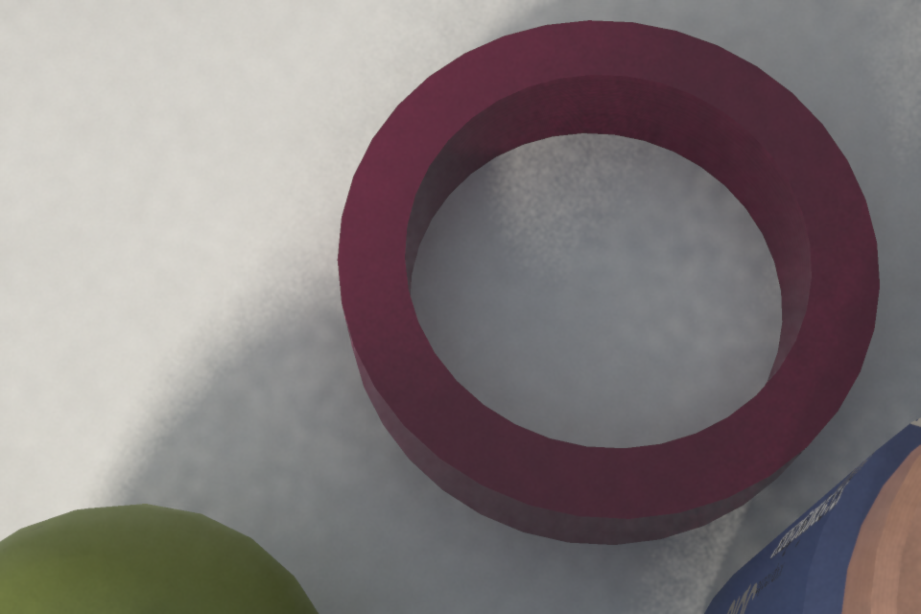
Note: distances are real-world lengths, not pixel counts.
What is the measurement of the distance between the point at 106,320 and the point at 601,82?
111 mm

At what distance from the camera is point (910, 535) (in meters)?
0.13

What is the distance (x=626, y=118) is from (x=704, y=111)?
0.02 metres

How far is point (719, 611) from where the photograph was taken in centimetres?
21.5

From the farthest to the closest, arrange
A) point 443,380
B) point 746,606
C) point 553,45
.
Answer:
1. point 553,45
2. point 443,380
3. point 746,606

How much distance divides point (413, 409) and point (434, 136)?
0.181 ft

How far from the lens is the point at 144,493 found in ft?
0.83

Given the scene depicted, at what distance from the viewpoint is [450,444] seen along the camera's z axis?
0.23 m

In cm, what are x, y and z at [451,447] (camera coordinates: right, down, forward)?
(-0.2, 2.5, 23.1)

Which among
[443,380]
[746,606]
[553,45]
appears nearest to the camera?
[746,606]

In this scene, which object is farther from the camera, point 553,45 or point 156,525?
point 553,45

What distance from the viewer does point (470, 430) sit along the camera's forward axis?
0.760 ft

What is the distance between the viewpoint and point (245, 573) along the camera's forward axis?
19.6cm

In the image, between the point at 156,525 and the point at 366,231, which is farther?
the point at 366,231

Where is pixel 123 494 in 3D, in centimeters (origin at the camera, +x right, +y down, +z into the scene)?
(-6.5, 3.6, 25.2)

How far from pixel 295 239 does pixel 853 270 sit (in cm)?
11.2

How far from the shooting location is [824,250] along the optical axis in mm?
244

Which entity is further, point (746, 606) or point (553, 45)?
point (553, 45)

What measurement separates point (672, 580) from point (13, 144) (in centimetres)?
16.4

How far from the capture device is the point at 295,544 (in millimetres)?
249

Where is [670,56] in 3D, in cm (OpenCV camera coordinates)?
(4.2, -5.0, 25.9)

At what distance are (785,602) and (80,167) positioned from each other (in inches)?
7.11

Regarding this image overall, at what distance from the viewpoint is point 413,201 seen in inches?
9.76
